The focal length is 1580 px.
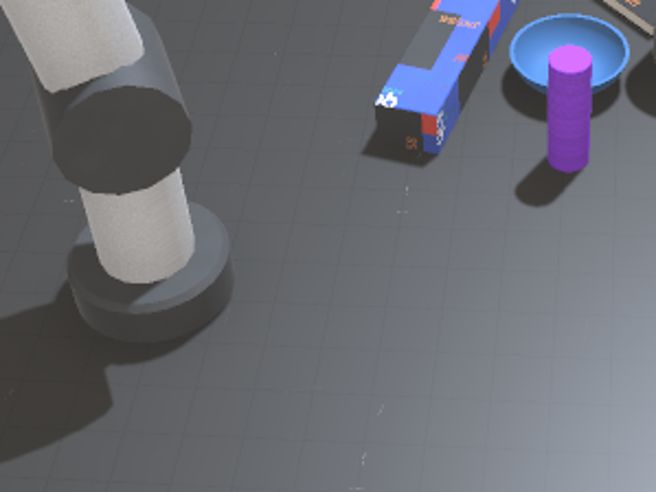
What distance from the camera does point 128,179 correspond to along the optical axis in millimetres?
906

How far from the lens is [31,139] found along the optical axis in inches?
45.01

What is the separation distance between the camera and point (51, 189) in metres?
1.10

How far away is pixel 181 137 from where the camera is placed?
0.90 meters
